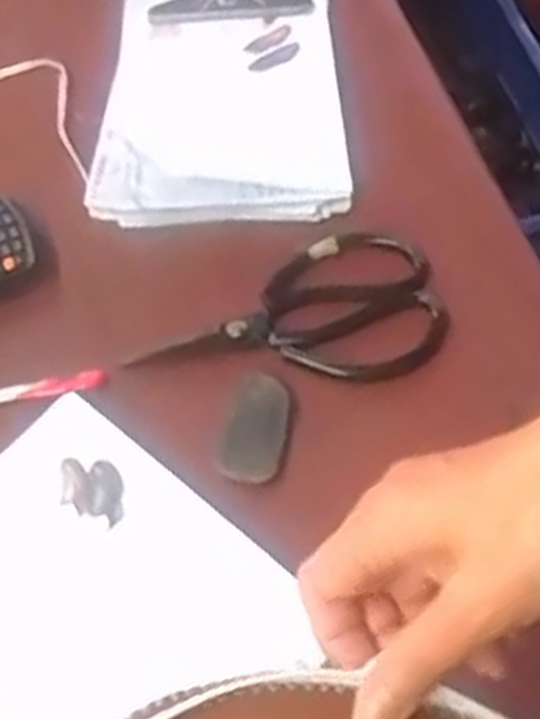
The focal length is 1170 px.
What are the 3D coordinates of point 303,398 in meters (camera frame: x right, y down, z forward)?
(0.020, 0.022, 0.692)

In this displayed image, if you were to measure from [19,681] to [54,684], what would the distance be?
0.018 meters

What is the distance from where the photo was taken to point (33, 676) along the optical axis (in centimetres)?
61.6

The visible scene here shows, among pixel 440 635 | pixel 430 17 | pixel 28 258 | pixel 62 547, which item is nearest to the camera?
pixel 440 635

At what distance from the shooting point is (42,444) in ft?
2.200

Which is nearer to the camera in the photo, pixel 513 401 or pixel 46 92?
pixel 513 401

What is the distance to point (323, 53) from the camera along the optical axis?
32.57 inches

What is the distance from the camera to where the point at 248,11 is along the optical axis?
2.781 feet

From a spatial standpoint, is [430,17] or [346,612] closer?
[346,612]

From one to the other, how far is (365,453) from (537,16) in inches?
54.08

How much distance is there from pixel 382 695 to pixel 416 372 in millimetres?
291

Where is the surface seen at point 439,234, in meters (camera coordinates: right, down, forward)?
(0.107, -0.079, 0.732)

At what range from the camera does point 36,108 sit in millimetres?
848

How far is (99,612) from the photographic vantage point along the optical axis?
2.064 feet

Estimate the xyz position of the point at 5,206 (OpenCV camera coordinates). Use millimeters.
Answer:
(-169, -98, 743)

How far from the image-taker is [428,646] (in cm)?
42.1

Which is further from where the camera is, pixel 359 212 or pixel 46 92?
pixel 46 92

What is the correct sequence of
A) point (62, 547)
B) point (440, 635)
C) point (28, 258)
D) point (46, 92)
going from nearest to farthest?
point (440, 635)
point (62, 547)
point (28, 258)
point (46, 92)

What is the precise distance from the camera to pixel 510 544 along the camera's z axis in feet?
1.351

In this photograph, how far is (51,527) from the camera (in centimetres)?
65.2

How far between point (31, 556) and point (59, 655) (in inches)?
2.15

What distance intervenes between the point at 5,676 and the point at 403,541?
10.85 inches

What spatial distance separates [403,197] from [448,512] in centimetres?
36.1
